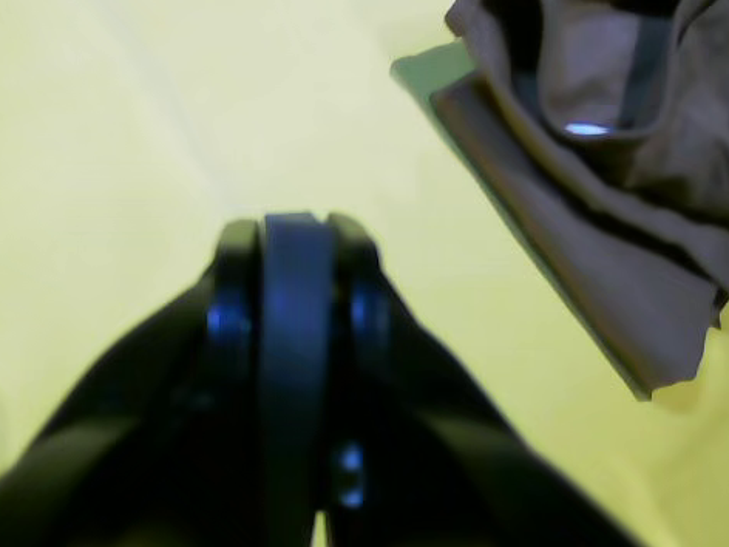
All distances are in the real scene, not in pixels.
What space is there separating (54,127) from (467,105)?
177 mm

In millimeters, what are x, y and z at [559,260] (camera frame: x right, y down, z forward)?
(77, -5, 349)

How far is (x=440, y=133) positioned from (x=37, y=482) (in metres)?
0.289

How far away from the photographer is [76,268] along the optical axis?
0.728 feet

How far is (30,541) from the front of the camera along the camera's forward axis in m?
0.062

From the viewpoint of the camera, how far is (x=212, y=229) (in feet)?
0.833

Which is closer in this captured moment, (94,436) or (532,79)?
(94,436)

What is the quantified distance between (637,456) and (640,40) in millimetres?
210

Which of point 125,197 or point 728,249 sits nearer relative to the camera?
point 125,197

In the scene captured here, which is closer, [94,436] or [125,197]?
[94,436]

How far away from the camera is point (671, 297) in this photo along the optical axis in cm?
38.8

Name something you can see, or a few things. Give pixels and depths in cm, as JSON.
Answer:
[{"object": "T-shirt", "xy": [634, 129], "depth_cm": 39.8}]

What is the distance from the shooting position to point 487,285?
1.054 ft

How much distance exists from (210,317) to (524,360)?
0.776ft

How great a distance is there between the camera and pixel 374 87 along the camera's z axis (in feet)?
1.089

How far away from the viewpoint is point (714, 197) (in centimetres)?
42.8

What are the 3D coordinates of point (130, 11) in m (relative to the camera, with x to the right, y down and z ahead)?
(-0.077, -0.085, 0.272)

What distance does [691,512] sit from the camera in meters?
0.340
